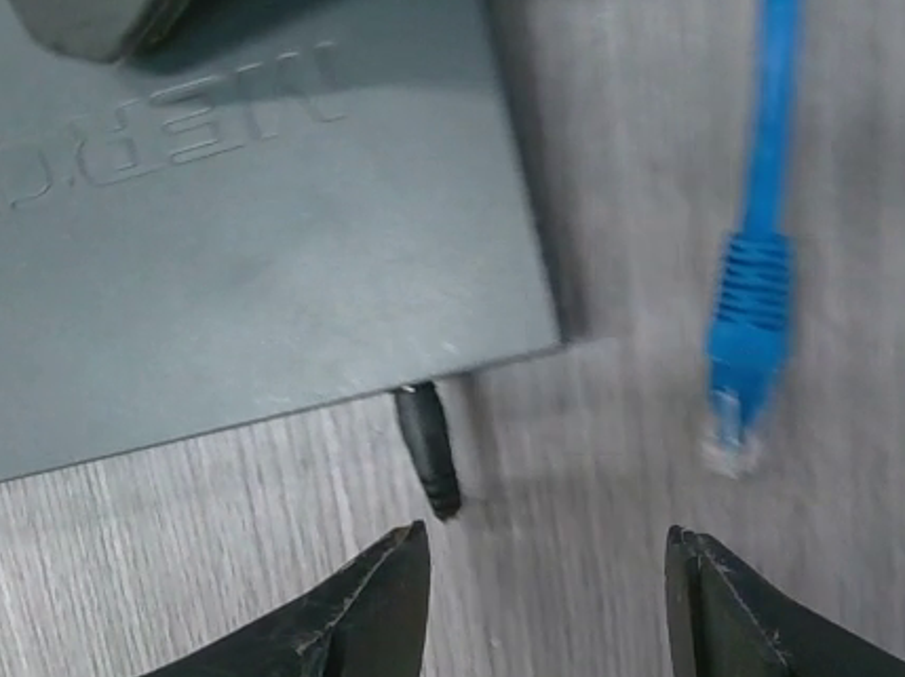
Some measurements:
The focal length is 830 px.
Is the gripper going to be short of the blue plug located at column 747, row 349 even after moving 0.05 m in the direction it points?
no
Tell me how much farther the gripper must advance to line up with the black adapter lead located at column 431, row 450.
about 0.014 m
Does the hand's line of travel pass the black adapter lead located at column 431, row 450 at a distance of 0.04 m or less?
yes
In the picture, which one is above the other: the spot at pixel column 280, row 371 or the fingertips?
the spot at pixel column 280, row 371
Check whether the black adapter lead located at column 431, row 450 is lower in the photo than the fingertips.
no
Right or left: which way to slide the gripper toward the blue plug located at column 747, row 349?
right
